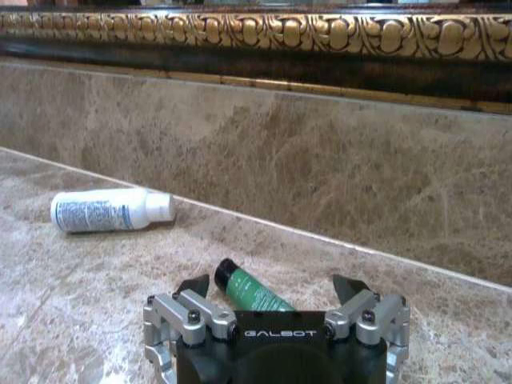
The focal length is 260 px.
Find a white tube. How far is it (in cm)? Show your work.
Location: (108, 210)
Edges: (50, 212), (172, 207)
Apparent size = sqrt((172 - 50)**2 + (212 - 207)**2) = 122 px
True size ~ 14.1 cm
Distance = focal length * true size / apparent size = 260 * 14.1 / 122 = 30.0 cm
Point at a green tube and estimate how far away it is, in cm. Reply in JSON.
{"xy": [254, 293], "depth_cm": 22.6}
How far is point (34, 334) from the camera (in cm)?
23.2
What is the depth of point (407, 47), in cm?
19.5
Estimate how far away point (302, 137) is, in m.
0.268
